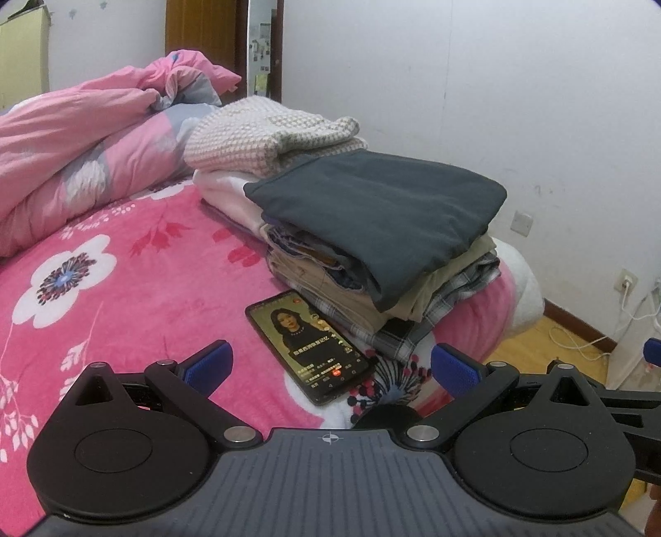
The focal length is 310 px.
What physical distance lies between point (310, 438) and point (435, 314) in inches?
10.29

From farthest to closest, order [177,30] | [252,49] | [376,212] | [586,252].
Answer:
[252,49], [177,30], [586,252], [376,212]

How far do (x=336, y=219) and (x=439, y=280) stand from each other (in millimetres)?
124

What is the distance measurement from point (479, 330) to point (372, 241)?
0.859 ft

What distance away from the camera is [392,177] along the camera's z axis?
0.342m

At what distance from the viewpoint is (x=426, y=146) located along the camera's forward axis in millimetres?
1238

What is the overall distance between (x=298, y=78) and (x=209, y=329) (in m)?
1.746

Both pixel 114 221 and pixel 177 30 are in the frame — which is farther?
pixel 177 30

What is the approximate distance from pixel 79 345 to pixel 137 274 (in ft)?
0.487

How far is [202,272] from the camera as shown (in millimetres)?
397

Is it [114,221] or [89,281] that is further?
[114,221]

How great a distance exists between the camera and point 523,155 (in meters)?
0.947

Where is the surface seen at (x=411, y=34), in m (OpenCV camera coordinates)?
(0.339, -1.012, 0.991)

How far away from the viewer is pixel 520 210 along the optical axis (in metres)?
1.062

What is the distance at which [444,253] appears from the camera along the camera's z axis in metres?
0.248

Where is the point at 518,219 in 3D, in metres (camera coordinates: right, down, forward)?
(0.766, -0.217, 1.088)

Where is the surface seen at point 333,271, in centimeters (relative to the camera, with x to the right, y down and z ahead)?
(0.1, -0.1, 28.8)

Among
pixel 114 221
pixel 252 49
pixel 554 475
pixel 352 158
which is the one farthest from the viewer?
pixel 252 49

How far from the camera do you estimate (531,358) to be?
0.948m

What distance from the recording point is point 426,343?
0.998 feet

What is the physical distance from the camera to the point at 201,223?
522 mm

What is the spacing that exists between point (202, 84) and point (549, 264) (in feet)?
4.741

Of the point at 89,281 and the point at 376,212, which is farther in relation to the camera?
the point at 89,281
